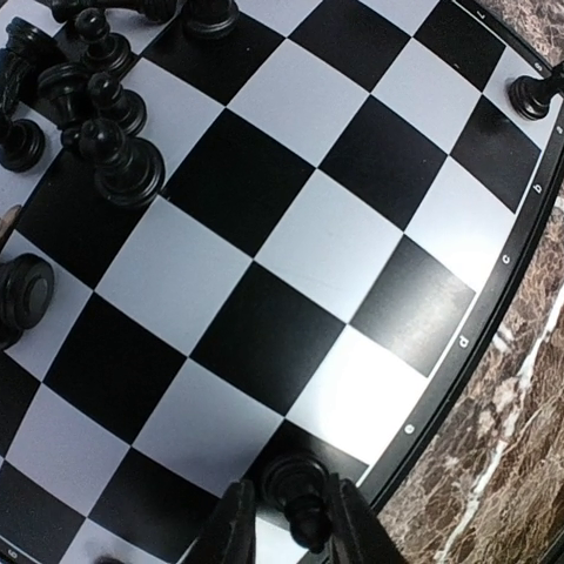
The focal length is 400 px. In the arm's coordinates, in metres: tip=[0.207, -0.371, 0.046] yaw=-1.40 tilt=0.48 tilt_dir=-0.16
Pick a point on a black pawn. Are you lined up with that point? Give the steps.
Black pawn: at (295, 484)
Where the gripper would land: (291, 497)
Offset right in the image ≈ 0.002 m
Offset up in the image ≈ 0.001 m
Image right, in the arm's axes = (cos(yaw), sin(yaw)) = (cos(-1.40), sin(-1.40)) = (0.170, -0.985)
Image up, in the arm's axes = (-sin(yaw), cos(yaw)) = (0.985, 0.170)
Move = offset right × image right + offset up × image up = 0.002 × (0.170, -0.985) + 0.001 × (0.985, 0.170) = (0.001, -0.002) m
Target = tip + move = (0.207, -0.371) + (0.001, -0.002) = (0.208, -0.373) m
Length of the move = √(0.001² + (-0.002)²) = 0.002 m
Lined up (within 0.02 m)? 0.002 < 0.02, so yes
